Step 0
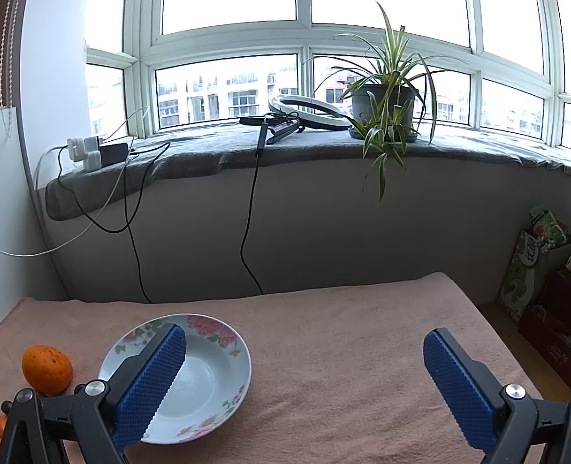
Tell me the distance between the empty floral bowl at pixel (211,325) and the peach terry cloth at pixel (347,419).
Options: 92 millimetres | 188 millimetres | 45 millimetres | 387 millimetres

188 millimetres

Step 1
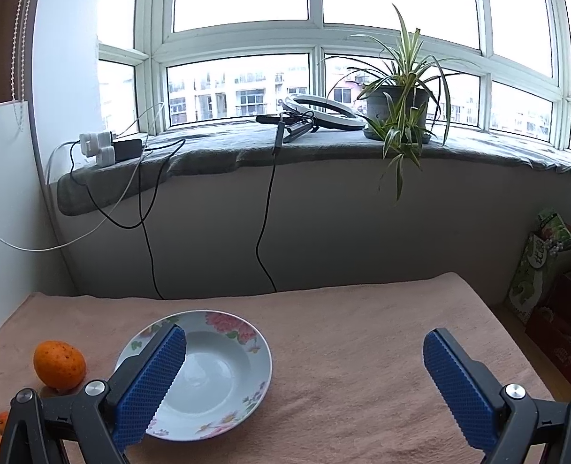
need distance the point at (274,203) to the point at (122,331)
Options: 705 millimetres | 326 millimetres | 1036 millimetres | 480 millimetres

326 millimetres

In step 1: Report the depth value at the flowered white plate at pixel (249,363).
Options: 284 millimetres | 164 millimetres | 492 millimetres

284 millimetres

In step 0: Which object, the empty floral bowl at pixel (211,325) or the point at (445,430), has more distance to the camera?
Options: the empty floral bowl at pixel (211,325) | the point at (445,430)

the empty floral bowl at pixel (211,325)

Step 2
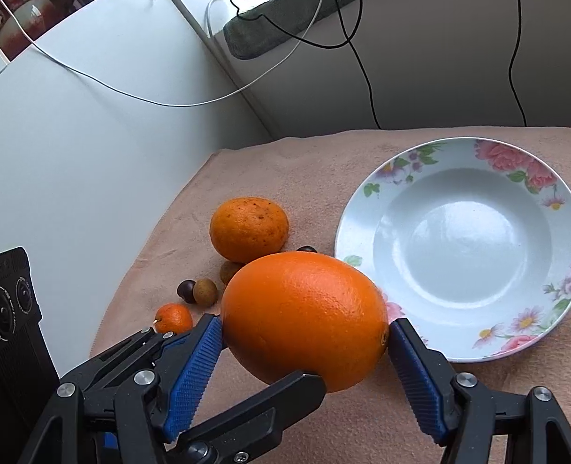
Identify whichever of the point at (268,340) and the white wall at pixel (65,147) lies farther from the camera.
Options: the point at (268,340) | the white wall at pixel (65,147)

the white wall at pixel (65,147)

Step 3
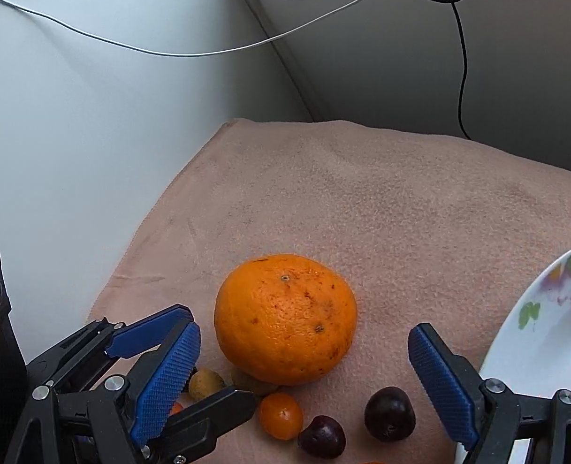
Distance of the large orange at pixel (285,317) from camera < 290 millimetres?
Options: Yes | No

Yes

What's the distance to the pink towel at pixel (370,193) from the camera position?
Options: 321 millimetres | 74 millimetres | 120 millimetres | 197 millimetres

197 millimetres

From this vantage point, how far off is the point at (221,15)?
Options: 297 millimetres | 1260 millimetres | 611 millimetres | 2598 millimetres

297 millimetres

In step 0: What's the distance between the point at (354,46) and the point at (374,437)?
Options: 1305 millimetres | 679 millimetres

1305 millimetres

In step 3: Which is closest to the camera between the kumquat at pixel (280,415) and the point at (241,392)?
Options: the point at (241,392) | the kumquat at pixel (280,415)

the point at (241,392)

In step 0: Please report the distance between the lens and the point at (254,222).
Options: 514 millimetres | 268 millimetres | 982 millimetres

514 millimetres

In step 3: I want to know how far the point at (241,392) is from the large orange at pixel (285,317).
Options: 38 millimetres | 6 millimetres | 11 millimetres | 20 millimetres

38 millimetres

